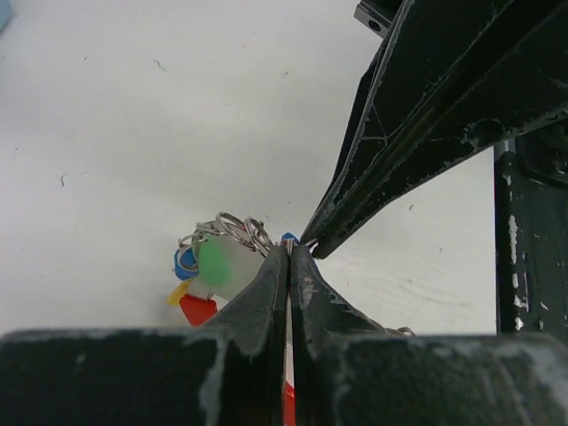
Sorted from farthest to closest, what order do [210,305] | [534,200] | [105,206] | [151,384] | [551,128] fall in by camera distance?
[551,128], [534,200], [105,206], [210,305], [151,384]

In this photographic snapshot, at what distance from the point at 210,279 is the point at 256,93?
0.21 meters

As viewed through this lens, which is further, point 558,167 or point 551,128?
point 551,128

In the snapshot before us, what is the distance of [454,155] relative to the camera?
112mm

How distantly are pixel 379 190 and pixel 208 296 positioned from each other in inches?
4.20

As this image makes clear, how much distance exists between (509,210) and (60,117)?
1.164 ft

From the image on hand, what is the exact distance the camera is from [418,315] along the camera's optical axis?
0.26m

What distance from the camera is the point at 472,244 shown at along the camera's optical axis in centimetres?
30.3

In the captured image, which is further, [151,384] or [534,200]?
[534,200]

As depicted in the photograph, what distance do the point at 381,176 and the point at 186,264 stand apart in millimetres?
106

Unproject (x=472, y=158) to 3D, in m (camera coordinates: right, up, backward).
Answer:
(0.168, 0.048, -0.356)

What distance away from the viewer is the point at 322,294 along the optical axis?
9.7 centimetres

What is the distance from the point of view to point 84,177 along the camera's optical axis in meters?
0.27

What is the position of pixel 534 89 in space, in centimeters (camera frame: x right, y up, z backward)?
(5.7, 2.8, -8.9)

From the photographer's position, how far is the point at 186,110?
1.055 ft

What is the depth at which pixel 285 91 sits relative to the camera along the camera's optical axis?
1.170 feet

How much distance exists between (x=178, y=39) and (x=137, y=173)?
0.517 ft

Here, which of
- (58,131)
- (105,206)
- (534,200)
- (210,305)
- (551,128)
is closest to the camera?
(210,305)

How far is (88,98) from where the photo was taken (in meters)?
0.31

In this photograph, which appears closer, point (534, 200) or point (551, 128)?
point (534, 200)

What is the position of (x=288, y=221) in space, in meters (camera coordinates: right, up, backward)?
(0.003, -0.006, -0.284)

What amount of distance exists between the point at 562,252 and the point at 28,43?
1.506 ft

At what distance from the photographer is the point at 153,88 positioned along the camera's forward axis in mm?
328
